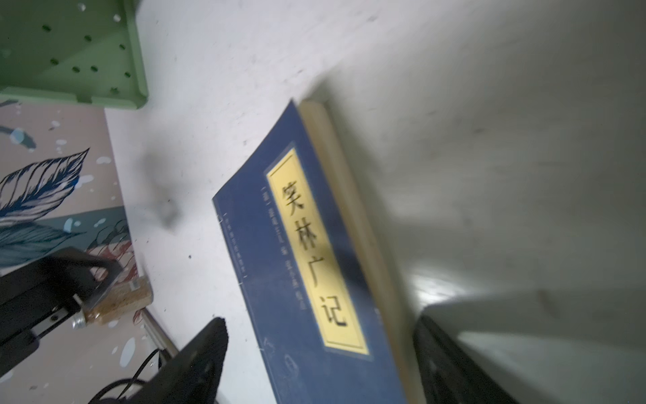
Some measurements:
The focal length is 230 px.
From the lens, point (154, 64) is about 26.0 centimetres away.
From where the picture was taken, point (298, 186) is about 10.8 centimetres away.
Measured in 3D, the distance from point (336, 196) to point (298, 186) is 2.2 centimetres.
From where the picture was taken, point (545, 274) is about 6.8 centimetres away.
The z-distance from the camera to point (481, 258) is 7.9 centimetres.
